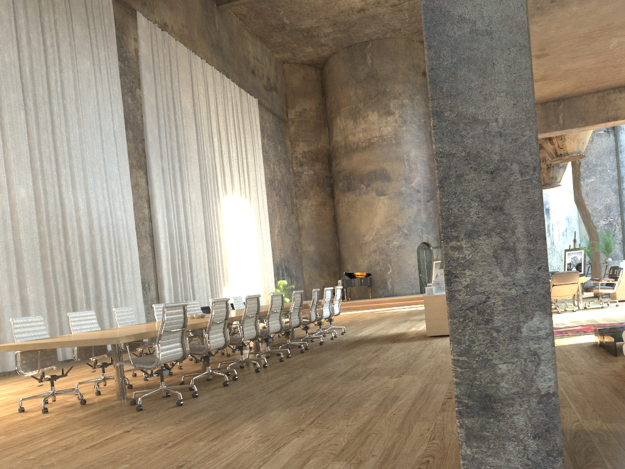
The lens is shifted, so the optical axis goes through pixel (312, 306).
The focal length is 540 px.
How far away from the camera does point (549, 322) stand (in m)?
2.36

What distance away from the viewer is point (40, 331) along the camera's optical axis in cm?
613

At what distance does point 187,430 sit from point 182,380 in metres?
2.26

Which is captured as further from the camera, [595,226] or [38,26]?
[595,226]

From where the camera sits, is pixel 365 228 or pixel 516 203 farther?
pixel 365 228

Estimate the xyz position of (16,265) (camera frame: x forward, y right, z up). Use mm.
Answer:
(9884, -5449, 757)

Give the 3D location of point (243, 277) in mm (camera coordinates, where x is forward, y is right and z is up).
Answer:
(18648, -2387, 1026)

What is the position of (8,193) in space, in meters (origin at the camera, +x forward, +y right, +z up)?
(9.85, -5.58, 2.09)

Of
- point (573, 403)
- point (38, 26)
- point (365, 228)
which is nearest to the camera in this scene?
point (573, 403)

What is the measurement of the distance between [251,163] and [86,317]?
47.2 ft

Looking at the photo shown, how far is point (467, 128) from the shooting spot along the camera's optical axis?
241 cm

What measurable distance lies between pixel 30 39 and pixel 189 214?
607 cm

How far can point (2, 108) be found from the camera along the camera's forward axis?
32.1 ft

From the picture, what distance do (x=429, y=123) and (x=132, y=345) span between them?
20468mm

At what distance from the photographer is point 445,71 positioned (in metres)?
2.43

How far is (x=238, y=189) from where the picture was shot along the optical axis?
18967 millimetres

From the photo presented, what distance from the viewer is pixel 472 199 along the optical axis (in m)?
2.43

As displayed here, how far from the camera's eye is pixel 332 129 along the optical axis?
25131 millimetres

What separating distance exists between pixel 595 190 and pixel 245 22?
14379mm

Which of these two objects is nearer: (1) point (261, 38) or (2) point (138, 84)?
(2) point (138, 84)

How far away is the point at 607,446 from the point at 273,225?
65.4ft

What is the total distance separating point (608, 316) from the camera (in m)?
9.98

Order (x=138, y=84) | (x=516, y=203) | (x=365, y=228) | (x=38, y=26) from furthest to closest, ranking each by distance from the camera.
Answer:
(x=365, y=228)
(x=138, y=84)
(x=38, y=26)
(x=516, y=203)
